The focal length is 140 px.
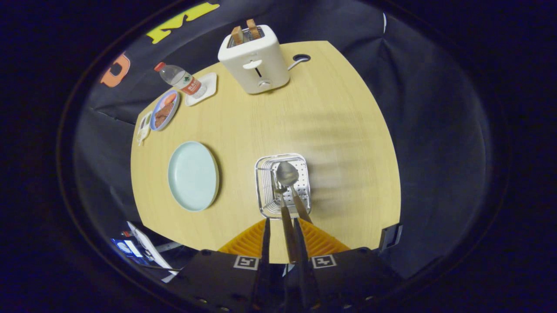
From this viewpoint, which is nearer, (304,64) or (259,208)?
(259,208)

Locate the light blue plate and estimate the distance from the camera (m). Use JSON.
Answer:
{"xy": [193, 175], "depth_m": 0.326}

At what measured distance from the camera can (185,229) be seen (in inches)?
12.43

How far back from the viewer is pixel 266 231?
10.9cm

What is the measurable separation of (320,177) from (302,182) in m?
0.040

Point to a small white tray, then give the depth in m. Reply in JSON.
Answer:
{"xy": [204, 89], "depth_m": 0.362}

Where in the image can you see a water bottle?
(180, 79)

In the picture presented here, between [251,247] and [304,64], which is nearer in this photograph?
[251,247]

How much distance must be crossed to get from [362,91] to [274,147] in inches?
11.77

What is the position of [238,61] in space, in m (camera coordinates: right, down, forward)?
(-0.085, -0.215, 0.193)

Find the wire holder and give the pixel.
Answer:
(283, 185)

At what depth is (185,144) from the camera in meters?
0.320

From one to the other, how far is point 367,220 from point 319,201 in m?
0.133

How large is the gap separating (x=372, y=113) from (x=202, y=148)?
0.447 meters

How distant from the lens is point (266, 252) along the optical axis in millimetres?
78

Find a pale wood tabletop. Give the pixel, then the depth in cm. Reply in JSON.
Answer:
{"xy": [340, 131], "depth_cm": 28.9}

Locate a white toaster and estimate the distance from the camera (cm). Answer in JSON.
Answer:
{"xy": [254, 59], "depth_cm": 19.5}

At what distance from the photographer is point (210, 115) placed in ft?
1.162

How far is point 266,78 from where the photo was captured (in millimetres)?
264

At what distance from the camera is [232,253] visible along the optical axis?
7.2cm

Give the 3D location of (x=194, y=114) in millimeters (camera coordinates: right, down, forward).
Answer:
(-289, -170, 369)

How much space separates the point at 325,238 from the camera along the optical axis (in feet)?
0.298

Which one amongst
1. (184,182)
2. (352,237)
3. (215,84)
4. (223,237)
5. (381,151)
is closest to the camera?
(352,237)
